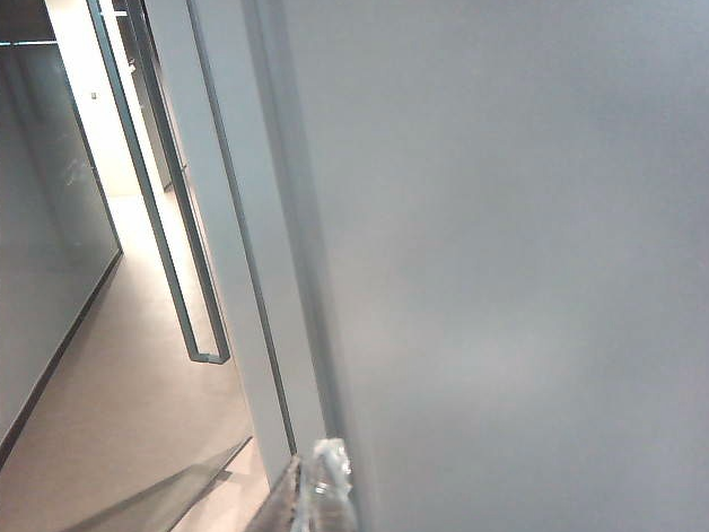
Report the depth value at the spot at pixel 324,268.
A. 0.27 m
B. 0.14 m
-> A.
Report the depth value at the wall located at 499,279.
A. 0.24 m
B. 0.37 m
-> A.
Report the depth value at the spot at pixel 523,462.
A. 0.19 m
B. 0.13 m
C. 0.27 m
-> C.
Report the depth value at the spot at pixel 602,302.
A. 0.13 m
B. 0.41 m
C. 0.23 m
D. 0.73 m
-> C.
